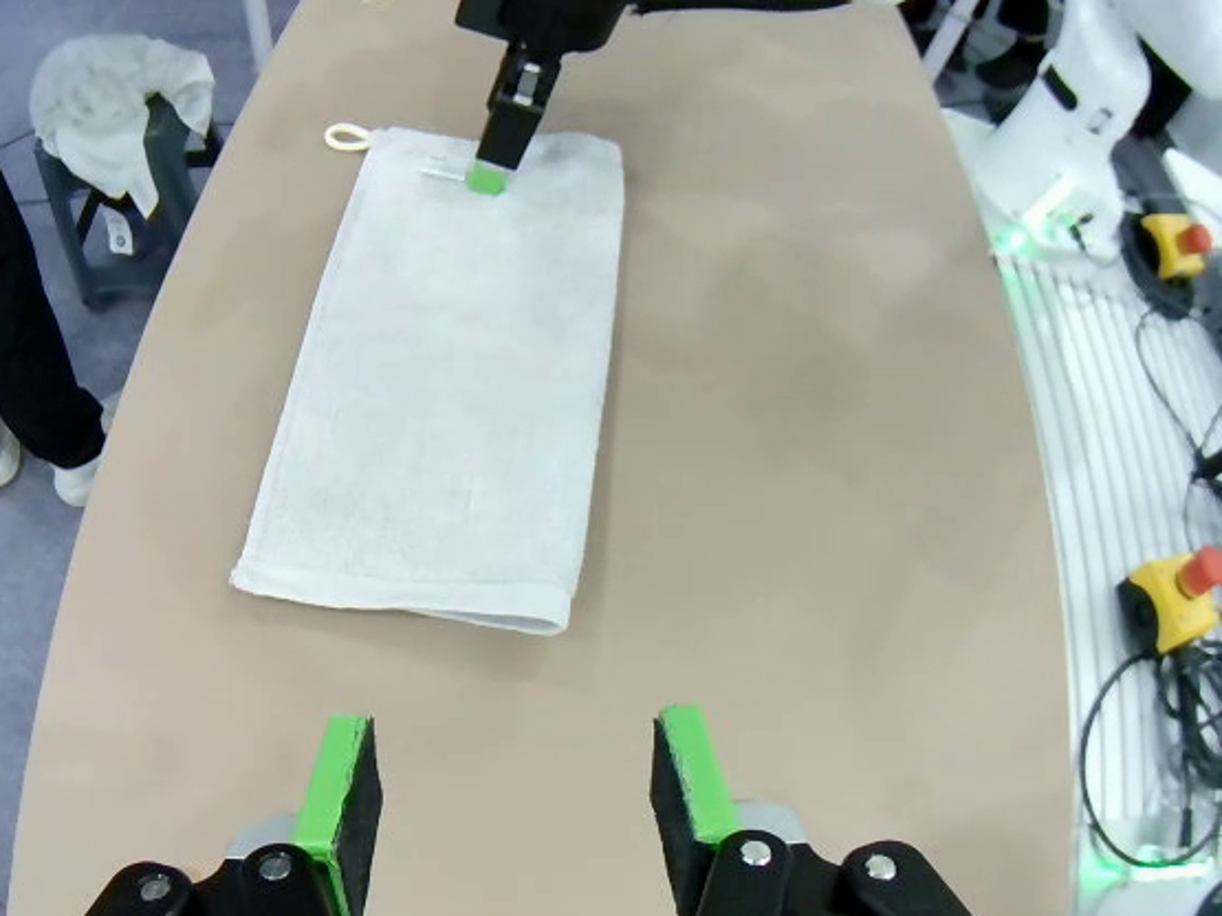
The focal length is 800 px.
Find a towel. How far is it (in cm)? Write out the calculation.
Location: (432, 463)
Edges: (299, 350), (605, 390)
Span in the image = sqrt((605 - 299)**2 + (390 - 350)**2) = 309 px
Actual span ~ 18.1 cm
Depth = focal length * actual span / span in the image = 800 * 18.1 / 309 = 46.9 cm
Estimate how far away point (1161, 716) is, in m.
0.55
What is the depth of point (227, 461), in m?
0.42
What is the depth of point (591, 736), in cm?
38.7
